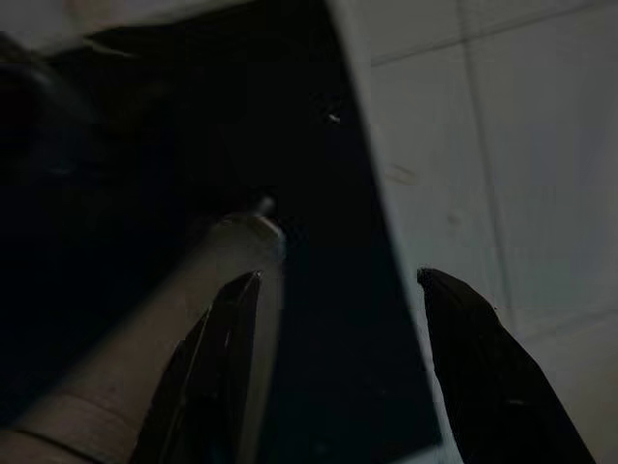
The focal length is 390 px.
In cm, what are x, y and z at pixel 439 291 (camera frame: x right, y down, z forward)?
(3.1, 1.5, 9.3)

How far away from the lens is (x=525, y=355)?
76 millimetres

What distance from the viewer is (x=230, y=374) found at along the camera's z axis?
7.5cm

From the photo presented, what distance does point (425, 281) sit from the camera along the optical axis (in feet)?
0.375

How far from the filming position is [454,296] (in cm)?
9.0

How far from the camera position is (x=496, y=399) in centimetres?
7.0

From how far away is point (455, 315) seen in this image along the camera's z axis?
86 mm

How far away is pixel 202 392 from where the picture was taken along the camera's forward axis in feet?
0.238

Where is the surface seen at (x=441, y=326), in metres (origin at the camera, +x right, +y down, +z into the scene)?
(0.031, 0.023, 0.092)

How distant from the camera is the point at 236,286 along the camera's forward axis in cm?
9.6

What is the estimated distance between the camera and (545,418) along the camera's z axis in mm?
64

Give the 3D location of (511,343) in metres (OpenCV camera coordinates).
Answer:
(0.042, 0.024, 0.081)
